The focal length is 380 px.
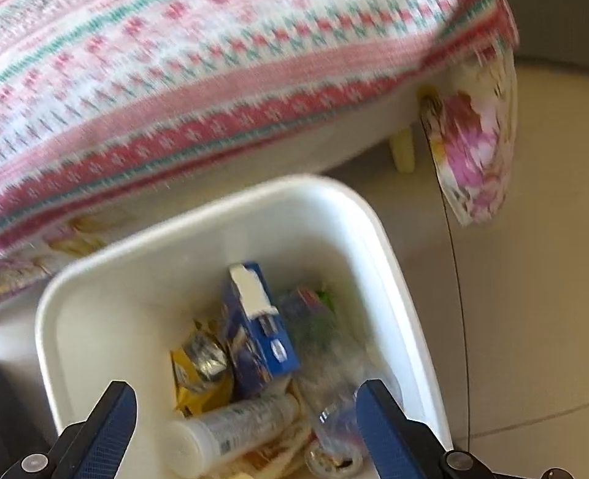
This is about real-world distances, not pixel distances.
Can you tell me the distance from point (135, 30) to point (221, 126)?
0.093 meters

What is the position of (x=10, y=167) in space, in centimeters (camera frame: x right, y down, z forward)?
(-17.4, -5.2, 18.5)

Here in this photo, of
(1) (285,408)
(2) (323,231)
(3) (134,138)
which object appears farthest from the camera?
(1) (285,408)

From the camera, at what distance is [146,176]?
0.211m

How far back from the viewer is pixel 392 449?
81 mm

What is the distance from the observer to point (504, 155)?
0.303 m

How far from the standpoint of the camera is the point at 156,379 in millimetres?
308

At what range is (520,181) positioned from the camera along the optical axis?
475mm

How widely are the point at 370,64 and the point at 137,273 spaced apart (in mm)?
190

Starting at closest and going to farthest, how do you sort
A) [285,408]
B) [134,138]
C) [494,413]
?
[134,138] → [285,408] → [494,413]

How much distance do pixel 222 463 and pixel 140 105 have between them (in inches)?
10.58

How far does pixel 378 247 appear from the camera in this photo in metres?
0.197

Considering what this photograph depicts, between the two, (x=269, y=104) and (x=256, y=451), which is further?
(x=256, y=451)

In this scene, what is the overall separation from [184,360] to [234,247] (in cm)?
15.4

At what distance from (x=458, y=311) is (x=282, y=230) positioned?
30.6 centimetres

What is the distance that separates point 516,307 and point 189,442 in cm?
42.5

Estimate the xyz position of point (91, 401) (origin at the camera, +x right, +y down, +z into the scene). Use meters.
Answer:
(-0.139, 0.110, 0.216)

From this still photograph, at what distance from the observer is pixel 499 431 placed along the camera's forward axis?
395mm

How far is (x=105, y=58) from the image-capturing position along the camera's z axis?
195 mm

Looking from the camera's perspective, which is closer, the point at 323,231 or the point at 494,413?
the point at 323,231

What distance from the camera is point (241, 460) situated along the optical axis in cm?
28.7

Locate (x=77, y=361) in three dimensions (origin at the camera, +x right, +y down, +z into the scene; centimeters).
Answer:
(-14.9, 8.2, 22.0)

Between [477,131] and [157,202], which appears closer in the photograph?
[157,202]
